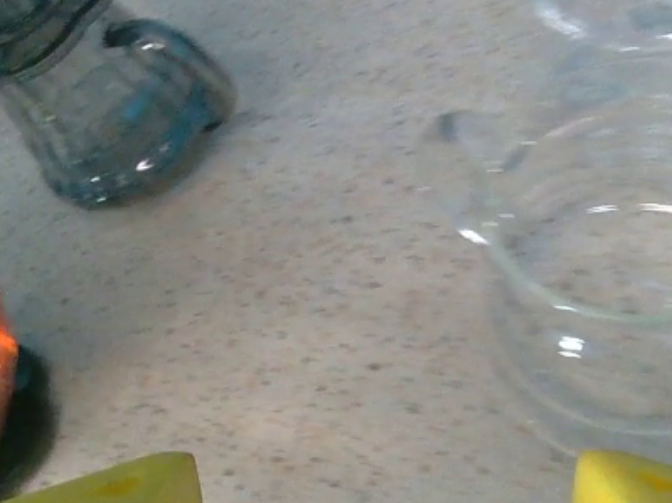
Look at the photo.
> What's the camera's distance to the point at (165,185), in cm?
36.2
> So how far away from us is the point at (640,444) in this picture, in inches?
8.3
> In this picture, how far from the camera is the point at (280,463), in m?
0.256
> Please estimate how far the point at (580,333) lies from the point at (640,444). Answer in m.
0.044
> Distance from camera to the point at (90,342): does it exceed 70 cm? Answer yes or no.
no
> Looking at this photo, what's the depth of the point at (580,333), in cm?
23.6
